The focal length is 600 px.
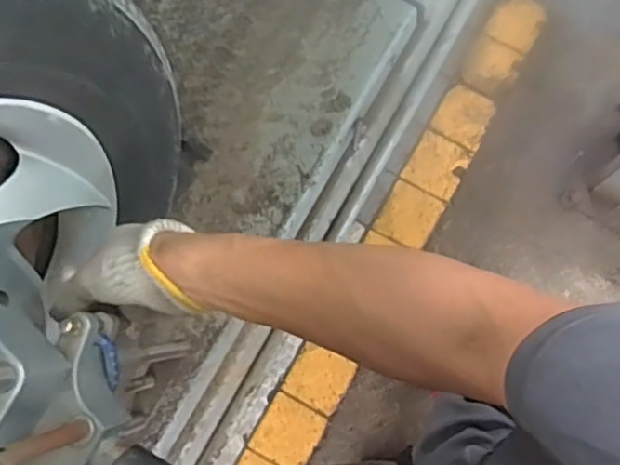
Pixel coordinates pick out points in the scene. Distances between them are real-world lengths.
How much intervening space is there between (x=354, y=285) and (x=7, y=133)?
1.071 feet

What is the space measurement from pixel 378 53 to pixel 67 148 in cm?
44.3

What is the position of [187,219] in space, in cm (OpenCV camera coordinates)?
(-15.6, -1.8, 82.5)

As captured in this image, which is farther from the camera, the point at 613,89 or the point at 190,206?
the point at 613,89

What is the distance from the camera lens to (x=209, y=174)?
0.836m

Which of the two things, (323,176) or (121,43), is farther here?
(323,176)

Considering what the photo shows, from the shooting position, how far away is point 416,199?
5.042 feet

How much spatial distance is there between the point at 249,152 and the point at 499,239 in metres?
0.891

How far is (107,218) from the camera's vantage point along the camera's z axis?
0.669 m

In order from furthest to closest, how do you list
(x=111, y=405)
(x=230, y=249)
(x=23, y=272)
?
(x=23, y=272) > (x=111, y=405) > (x=230, y=249)

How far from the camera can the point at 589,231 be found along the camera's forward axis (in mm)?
1450

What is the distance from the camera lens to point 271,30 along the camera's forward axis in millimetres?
857

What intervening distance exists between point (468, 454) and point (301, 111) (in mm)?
501

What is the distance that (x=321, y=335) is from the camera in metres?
0.423

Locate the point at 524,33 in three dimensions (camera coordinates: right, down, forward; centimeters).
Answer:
(59.0, -54.7, 158.4)

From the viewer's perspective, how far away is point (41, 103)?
0.499m

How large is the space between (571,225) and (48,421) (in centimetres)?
132.2

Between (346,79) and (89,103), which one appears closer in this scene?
(89,103)

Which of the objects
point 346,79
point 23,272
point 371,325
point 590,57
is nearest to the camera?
point 371,325

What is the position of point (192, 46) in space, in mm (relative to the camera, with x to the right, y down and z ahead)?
(-158, -260, 872)

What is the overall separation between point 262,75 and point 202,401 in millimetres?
447

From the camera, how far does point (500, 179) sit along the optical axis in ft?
5.020

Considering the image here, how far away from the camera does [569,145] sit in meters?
1.498
